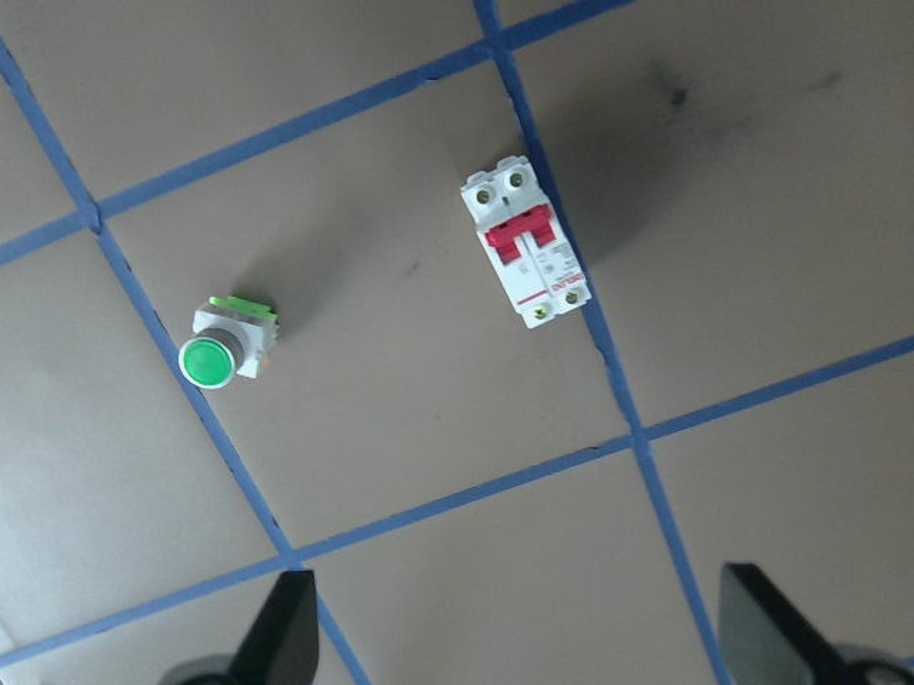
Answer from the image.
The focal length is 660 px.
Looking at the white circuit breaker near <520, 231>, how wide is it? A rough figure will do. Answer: 0.03 m
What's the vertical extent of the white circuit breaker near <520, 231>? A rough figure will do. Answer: 0.07 m
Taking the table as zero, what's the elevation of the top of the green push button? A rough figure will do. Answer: 0.06 m
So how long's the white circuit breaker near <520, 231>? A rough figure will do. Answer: 0.08 m
